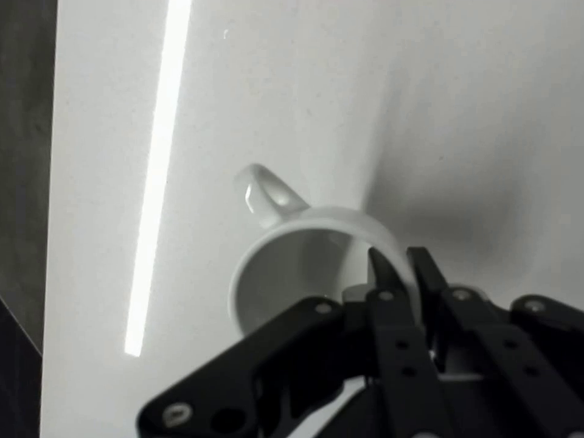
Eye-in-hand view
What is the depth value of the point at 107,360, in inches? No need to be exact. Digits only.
11

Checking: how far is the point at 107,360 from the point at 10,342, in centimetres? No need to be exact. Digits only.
162

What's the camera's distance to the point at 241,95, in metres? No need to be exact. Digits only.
0.21

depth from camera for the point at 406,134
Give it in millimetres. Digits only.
191

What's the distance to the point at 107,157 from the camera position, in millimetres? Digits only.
236

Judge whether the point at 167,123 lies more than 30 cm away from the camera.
No

